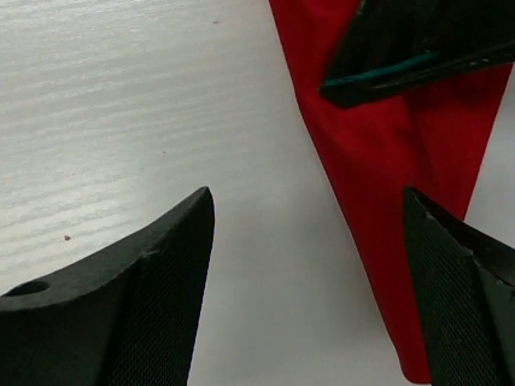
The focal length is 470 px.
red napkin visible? Yep.
